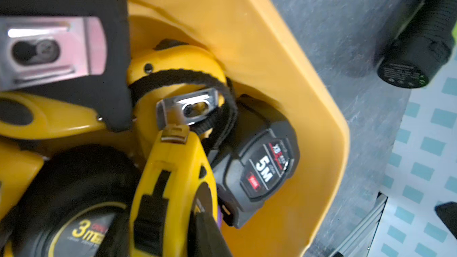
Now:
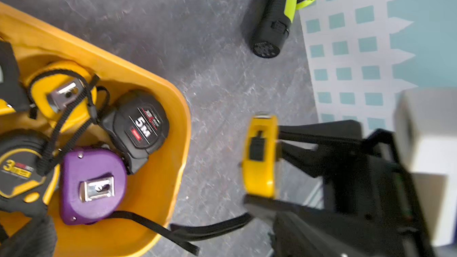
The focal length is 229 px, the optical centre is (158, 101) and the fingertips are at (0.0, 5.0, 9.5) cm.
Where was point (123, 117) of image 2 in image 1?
[240, 161]
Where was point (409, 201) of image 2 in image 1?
out of view
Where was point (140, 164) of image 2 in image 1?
[249, 216]
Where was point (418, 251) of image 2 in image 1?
out of view
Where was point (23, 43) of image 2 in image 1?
out of view
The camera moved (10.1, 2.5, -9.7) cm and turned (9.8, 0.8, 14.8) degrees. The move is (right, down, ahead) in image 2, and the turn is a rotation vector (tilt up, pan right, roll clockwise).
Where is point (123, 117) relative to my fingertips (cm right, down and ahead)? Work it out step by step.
In image 1: (240, 161)
Lens distortion: small
Corrected for the turn = (240, 161) rotated by (-9.8, -0.8, -14.8) degrees = (259, 180)
Parallax in x = 259 − 123 = 136 px
Pixels from centre = 259 − 158 = 101 px
Depth = (focal length × move right − pixels from centre × move ahead) / parallax = (229 × 10.1 − 101 × (-9.7)) / 136 = (2312.9 − (-979.7)) / 136 = 3292.6 / 136 = 24.2 cm
Right of the camera = (x − centre x) × depth / focal length = (123 − 158) × 24.2 / 229 = -3.7 cm
Down from the camera = (y − centre y) × depth / focal length = (117 − 101) × 24.2 / 229 = 1.7 cm
From the fingertips = (right, down, depth) − fingertips = (-3.7, 1.7, 24.2) − (0.0, 5.0, 9.5) = (-3.7, -3.3, 14.7) cm
If I closed now, would that point be between the fingertips? no
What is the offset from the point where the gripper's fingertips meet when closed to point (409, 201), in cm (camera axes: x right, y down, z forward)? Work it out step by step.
In image 1: out of view, so can't triangulate
Depth by eye ≈ 15.8 cm
Right of the camera ≈ 17.4 cm
Down from the camera ≈ 6.5 cm
From the fingertips = (right, down, depth) − fingertips = (17.4, 6.5, 15.8) − (0.0, 5.0, 9.5) = (17.4, 1.5, 6.3) cm
If I closed now, would that point be between the fingertips? no
